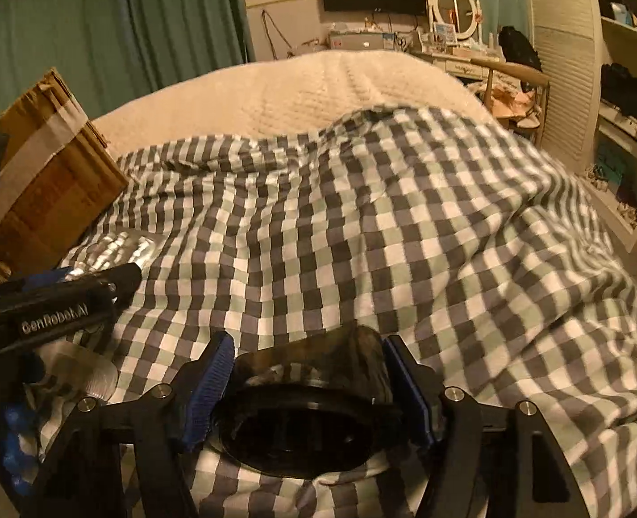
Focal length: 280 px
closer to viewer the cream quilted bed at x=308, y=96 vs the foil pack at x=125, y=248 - the foil pack
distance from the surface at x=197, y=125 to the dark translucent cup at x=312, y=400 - 29.1 cm
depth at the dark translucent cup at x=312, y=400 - 7.5 cm
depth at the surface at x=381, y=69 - 24.7 cm
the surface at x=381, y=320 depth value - 11.2 cm
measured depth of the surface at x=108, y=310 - 10.5 cm
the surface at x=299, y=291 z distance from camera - 13.9 cm
